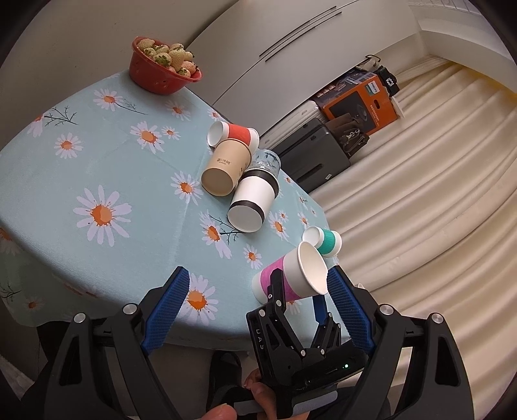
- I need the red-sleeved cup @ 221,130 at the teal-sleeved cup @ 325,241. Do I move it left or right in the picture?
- Right
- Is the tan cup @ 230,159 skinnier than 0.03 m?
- No
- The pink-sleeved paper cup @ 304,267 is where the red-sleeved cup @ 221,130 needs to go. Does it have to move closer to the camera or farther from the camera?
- Closer
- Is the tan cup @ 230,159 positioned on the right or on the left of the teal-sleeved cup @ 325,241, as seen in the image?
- Left
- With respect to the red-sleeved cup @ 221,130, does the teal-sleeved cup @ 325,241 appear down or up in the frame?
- Down
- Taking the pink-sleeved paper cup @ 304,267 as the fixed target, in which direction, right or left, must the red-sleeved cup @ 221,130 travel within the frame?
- Right
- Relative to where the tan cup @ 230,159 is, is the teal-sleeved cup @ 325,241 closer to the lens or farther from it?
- Farther
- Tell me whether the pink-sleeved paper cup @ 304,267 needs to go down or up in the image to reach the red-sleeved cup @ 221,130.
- Up
